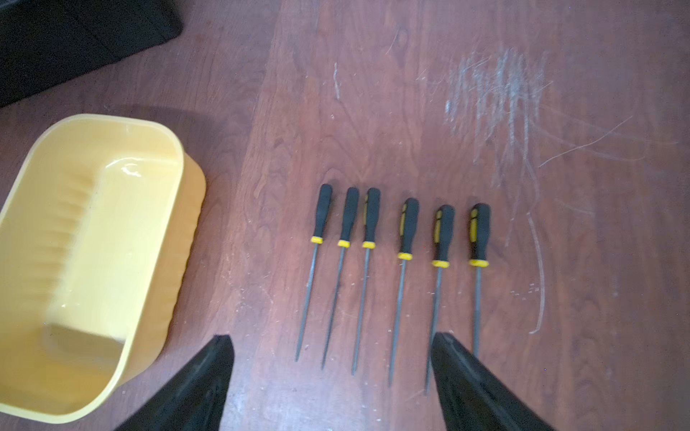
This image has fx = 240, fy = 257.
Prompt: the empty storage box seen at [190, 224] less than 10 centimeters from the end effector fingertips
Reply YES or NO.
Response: NO.

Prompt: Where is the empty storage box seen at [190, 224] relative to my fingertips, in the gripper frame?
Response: Left: 15.0 centimeters, down: 3.5 centimeters, forward: 15.5 centimeters.

